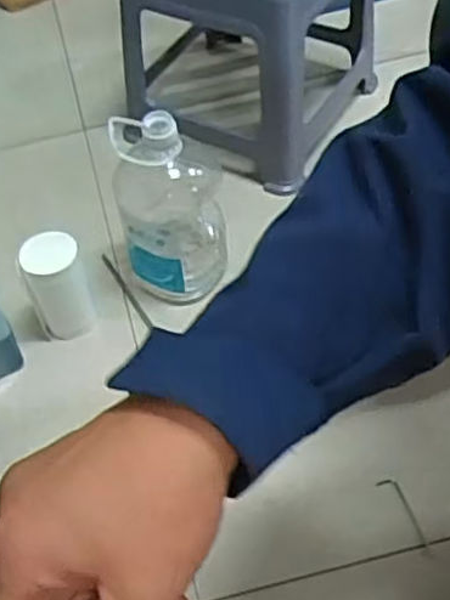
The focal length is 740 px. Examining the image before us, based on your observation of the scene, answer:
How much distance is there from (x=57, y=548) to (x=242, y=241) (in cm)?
80.4

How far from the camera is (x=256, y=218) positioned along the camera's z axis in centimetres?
106.7

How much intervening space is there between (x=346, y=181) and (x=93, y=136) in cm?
89.0

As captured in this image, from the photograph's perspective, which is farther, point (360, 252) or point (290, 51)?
point (290, 51)

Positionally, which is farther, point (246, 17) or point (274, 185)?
point (274, 185)

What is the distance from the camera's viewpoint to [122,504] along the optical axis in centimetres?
27.4

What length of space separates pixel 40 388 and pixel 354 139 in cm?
62.4

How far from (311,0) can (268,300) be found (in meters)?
0.74

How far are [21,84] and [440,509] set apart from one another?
3.164 feet

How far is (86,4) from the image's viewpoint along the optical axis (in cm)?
137.5

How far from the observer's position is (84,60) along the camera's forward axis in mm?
1299

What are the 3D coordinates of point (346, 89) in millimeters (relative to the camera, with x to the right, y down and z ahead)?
(178, -306, 1160)

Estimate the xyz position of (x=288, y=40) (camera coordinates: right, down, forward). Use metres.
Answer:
(0.079, -0.322, 0.995)

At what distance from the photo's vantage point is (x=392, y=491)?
78.6cm

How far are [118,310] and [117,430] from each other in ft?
2.16

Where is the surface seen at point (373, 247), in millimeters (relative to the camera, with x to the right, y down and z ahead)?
(62, -21, 320)

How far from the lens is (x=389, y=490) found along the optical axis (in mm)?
787

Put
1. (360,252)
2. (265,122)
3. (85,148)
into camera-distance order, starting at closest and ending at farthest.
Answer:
(360,252), (265,122), (85,148)

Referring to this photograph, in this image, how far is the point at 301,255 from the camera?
0.32 m

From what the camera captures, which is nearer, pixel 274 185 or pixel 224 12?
pixel 224 12

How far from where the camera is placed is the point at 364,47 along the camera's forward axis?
1165 millimetres

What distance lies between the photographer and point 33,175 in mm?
1098

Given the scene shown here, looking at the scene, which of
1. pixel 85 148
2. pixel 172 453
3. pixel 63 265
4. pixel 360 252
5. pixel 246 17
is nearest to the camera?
pixel 172 453
